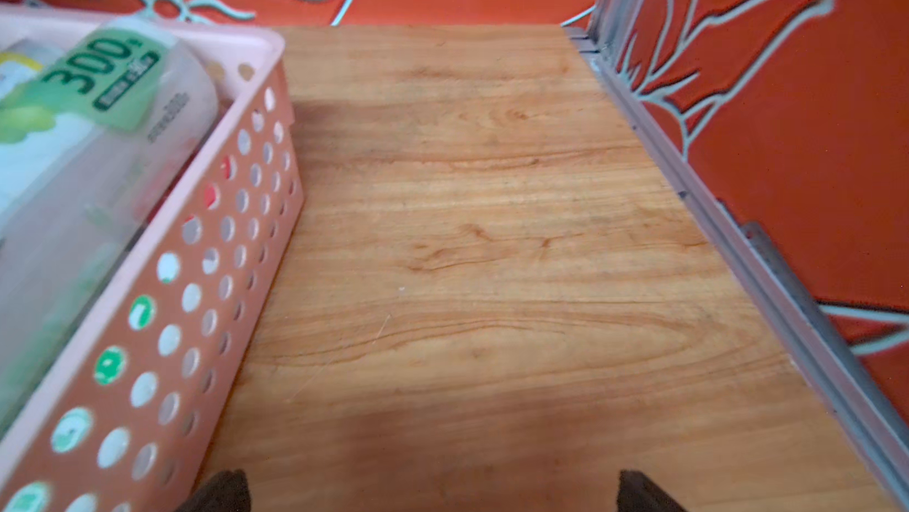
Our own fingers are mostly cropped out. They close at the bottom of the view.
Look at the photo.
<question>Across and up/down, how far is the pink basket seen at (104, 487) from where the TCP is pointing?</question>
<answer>Left 3.4 inches, then up 0.1 inches.</answer>
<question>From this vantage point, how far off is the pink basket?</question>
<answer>3.7 inches.</answer>
